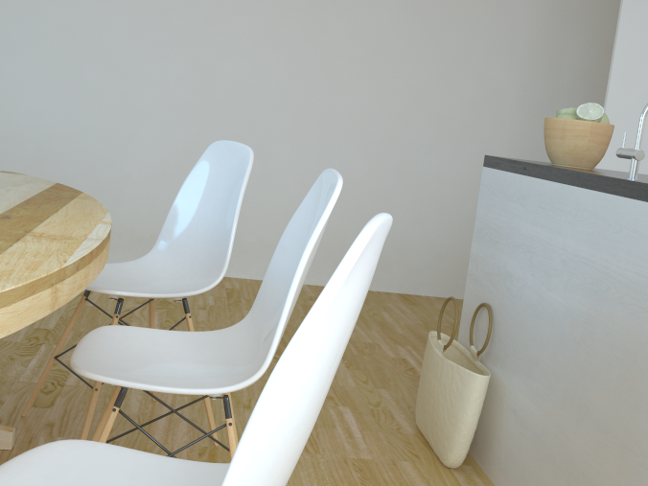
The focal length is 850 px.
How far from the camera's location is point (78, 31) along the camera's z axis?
4.74m

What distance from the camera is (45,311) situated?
4.13ft

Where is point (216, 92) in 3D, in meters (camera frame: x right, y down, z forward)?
(-0.63, -0.88, 4.91)

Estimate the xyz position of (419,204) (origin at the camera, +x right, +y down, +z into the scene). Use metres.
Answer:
(0.58, -0.24, 5.20)

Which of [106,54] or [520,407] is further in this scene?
[106,54]

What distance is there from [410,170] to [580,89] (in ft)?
3.84

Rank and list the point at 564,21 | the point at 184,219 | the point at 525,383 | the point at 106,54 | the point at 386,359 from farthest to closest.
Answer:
the point at 564,21 → the point at 106,54 → the point at 386,359 → the point at 184,219 → the point at 525,383

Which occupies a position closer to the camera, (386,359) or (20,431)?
(20,431)

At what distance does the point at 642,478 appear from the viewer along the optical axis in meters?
1.77

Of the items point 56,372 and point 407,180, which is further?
point 407,180

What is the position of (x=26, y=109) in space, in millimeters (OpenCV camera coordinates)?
(-1691, -757, 4774)

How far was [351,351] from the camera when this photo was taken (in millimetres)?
3794

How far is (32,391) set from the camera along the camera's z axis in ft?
9.18

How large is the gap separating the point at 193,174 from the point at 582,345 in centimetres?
131

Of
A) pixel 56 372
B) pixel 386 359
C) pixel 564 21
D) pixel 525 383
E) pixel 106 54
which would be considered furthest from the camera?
pixel 564 21

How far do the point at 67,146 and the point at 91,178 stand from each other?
0.75 feet

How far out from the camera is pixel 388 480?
2.46 m

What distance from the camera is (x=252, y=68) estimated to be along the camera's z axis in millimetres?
4917

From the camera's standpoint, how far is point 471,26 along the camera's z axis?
5.06m

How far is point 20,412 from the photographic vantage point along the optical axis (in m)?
2.61

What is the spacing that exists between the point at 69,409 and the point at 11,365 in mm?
469

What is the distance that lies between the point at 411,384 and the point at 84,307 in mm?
1590

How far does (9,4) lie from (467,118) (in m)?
2.73
